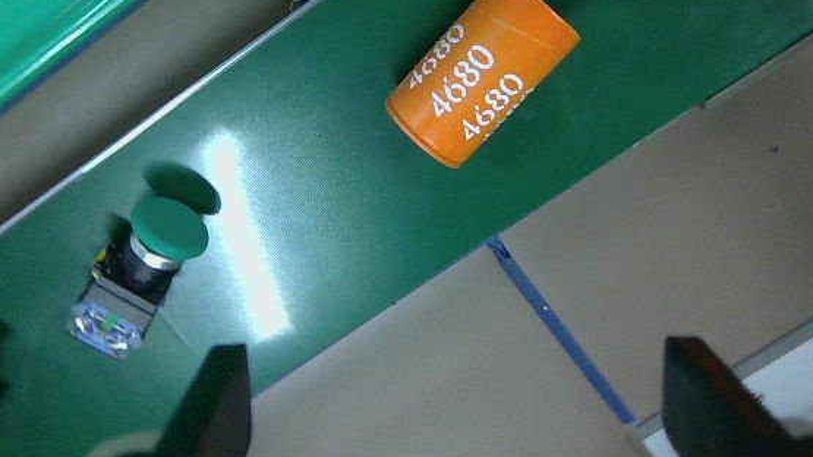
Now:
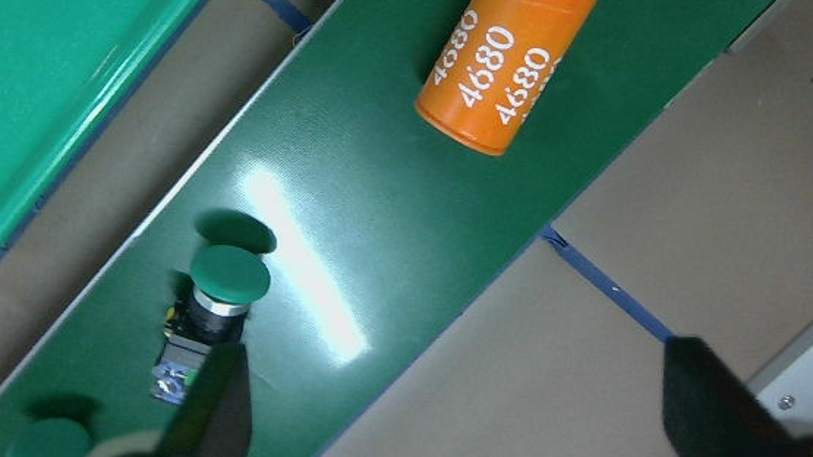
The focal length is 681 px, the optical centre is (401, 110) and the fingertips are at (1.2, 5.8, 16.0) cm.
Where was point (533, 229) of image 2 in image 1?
[477, 240]
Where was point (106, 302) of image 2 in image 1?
[39, 231]
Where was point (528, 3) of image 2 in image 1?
[514, 30]
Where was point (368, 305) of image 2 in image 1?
[298, 285]
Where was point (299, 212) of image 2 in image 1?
[250, 182]
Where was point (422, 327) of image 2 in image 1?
[346, 316]
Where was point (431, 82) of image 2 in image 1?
[406, 84]
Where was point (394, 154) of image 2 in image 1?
[354, 145]
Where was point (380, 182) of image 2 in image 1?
[334, 169]
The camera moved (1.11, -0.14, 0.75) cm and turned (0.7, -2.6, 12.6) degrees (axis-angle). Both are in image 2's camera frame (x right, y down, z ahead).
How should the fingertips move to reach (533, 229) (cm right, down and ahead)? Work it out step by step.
Match in image 1: (477, 240)
Lens distortion: small
Corrected for the turn = (477, 240) rotated by (-0.7, 2.6, -12.6) degrees = (536, 226)
Parallax in x = 536 - 533 = 3 px, too small to triangulate
Depth by eye ~ 34.2 cm
Right of the camera = (x - centre x) * depth / focal length = (533 - 401) * 34.2 / 681 = 6.6 cm
Down from the camera = (y - centre y) * depth / focal length = (229 - 110) * 34.2 / 681 = 6.0 cm
From the fingertips = (right, down, depth) - fingertips = (6.6, 6.0, 34.2) - (1.2, 5.8, 16.0) = (5.4, 0.2, 18.2) cm
Between the fingers? no
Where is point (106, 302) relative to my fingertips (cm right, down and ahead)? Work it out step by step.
Match in image 1: (39, 231)
Lens distortion: small
Corrected for the turn = (39, 231) rotated by (-0.7, 2.6, -12.6) degrees = (112, 308)
Parallax in x = 112 - 106 = 6 px, too small to triangulate
Depth by eye ~ 34.0 cm
Right of the camera = (x - centre x) * depth / focal length = (106 - 401) * 34.0 / 681 = -14.7 cm
Down from the camera = (y - centre y) * depth / focal length = (302 - 110) * 34.0 / 681 = 9.6 cm
From the fingertips = (right, down, depth) - fingertips = (-14.7, 9.6, 34.0) - (1.2, 5.8, 16.0) = (-15.9, 3.8, 18.0) cm
Between the fingers? no
